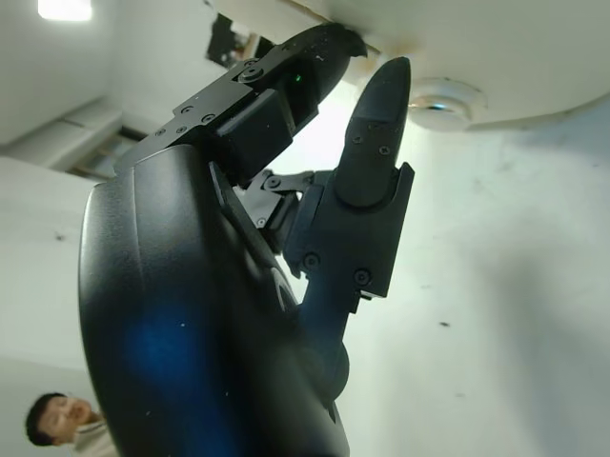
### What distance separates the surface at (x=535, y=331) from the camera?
Roughly 11.8 cm.

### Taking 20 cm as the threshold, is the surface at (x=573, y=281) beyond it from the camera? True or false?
False.

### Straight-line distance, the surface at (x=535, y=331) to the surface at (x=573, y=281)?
approx 2.6 cm

